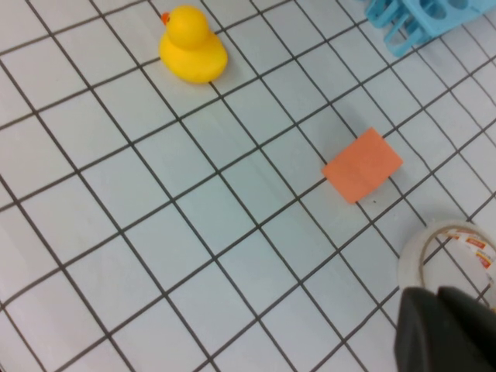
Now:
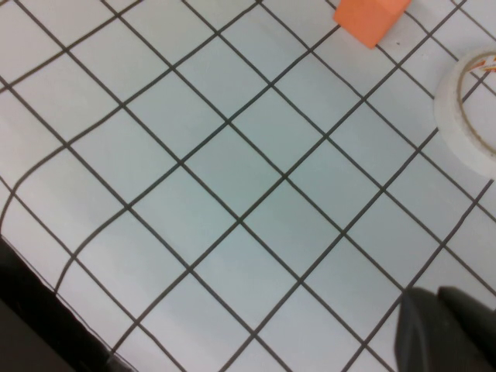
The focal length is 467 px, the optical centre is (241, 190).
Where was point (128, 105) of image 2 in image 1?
[125, 232]
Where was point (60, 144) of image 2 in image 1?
[56, 266]
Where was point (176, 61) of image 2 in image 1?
[177, 194]
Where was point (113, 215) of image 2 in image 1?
[93, 343]
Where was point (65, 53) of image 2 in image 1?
[77, 174]
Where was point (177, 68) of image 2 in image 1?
[177, 201]
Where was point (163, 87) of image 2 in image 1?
[160, 218]
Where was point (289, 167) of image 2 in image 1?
[262, 310]
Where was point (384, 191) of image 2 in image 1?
[345, 342]
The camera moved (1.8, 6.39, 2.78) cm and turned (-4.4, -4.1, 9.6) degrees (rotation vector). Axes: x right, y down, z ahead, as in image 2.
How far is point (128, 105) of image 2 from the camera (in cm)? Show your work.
Match in image 1: (125, 232)
Lens distortion: small
With the camera's turn undone = (125, 232) rotated by (4.4, 4.1, -9.6) degrees = (166, 211)
Disparity in y = 211 - 105 = 106 px
Pixels from centre = 211 - 190 = 21 px
Depth = (focal length * move down - pixels from centre * move ahead) / disparity = (467 * 6.39 - 21 * 2.78) / 106 = (2984.13 - 58.38) / 106 = 2925.75 / 106 = 27.6 cm
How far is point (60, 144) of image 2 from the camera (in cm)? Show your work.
Match in image 1: (56, 266)
Lens distortion: small
With the camera's turn undone = (56, 266) rotated by (4.4, 4.1, -9.6) degrees = (107, 254)
Disparity in y = 254 - 144 = 110 px
Pixels from centre = 254 - 190 = 64 px
Depth = (focal length * move down - pixels from centre * move ahead) / disparity = (467 * 6.39 - 64 * 2.78) / 110 = (2984.13 - 177.92) / 110 = 2806.21 / 110 = 25.5 cm
